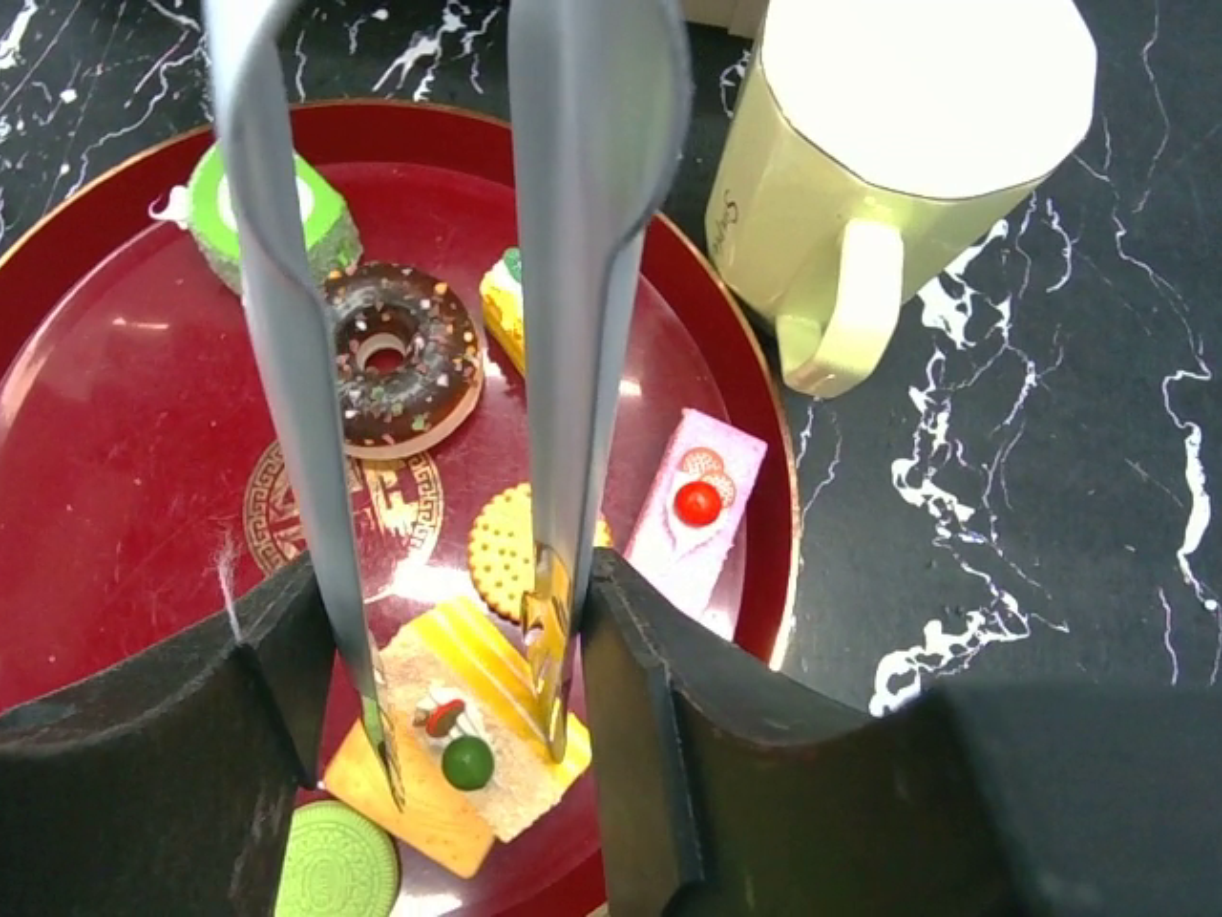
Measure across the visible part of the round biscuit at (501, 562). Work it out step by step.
Physical size ≈ 4.1 cm
Endpoints: (501, 493), (501, 618)
Size in pixels = 618 - 493 = 125 px
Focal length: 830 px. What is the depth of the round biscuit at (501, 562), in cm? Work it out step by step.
Depth = focal length * physical size / size in pixels = 830 * 4.1 / 125 = 27.2 cm
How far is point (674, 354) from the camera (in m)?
0.298
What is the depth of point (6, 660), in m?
0.279
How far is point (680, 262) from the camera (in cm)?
29.2
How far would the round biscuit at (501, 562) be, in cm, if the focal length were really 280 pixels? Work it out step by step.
Depth = focal length * physical size / size in pixels = 280 * 4.1 / 125 = 9.2 cm
